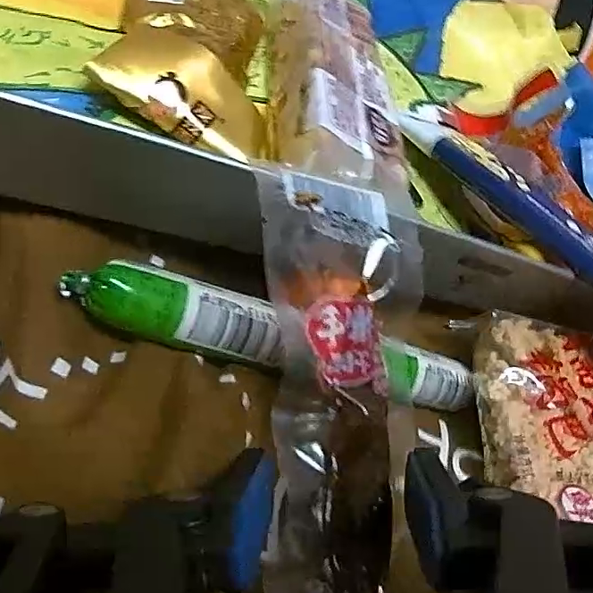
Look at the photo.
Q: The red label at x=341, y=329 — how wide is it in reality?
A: 0.6 inches.
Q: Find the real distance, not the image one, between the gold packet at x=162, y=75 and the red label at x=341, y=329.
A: 4.1 inches.
